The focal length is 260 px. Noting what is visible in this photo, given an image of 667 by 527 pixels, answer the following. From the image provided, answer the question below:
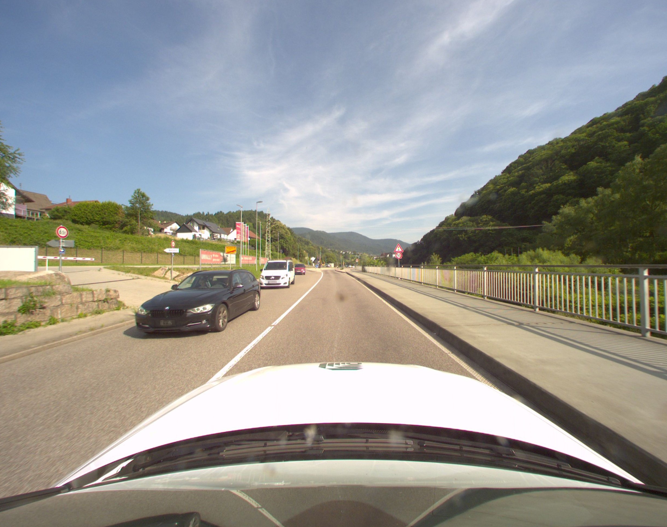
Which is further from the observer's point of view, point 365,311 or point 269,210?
point 269,210

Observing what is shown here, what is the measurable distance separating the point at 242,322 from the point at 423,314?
15.6ft

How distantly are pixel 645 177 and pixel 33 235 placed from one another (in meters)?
112

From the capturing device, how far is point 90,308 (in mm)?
7803

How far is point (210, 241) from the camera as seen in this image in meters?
79.0

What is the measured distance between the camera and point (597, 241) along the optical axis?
5904 centimetres

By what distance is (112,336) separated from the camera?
5958 millimetres

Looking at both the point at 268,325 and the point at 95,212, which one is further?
the point at 95,212

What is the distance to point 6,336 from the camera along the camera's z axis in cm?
563

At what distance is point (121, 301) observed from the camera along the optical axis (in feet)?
30.3

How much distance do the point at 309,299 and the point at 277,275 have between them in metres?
6.75

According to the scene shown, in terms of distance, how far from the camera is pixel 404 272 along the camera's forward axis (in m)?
20.3

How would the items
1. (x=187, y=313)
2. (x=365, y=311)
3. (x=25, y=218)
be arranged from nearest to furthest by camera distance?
1. (x=187, y=313)
2. (x=365, y=311)
3. (x=25, y=218)

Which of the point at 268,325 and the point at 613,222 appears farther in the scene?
the point at 613,222

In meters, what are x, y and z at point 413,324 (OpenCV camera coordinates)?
(2.00, 1.50, 6.48)

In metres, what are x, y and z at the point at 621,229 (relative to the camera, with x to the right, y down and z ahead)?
(61.06, -7.13, 54.94)

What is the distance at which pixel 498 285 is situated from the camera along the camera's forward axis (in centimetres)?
849

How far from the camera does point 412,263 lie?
18.3 m

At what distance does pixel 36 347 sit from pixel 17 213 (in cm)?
6146

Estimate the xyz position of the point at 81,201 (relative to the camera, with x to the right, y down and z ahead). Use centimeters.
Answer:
(-5785, -1406, 6111)

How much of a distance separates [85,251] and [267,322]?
50.0 m

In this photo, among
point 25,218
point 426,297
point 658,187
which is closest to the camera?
point 426,297

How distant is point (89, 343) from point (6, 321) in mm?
2095
